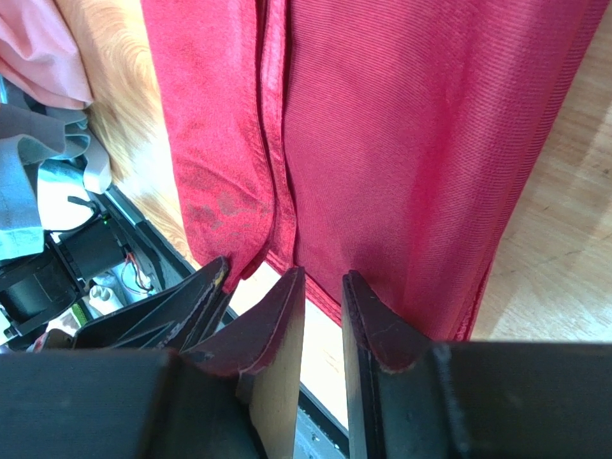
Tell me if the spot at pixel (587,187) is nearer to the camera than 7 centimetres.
No
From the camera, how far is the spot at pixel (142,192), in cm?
38 centimetres
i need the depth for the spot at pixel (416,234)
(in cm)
12 centimetres
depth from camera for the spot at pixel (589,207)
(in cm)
9 centimetres
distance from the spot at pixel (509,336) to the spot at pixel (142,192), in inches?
13 inches
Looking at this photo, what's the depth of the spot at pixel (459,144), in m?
0.09 metres
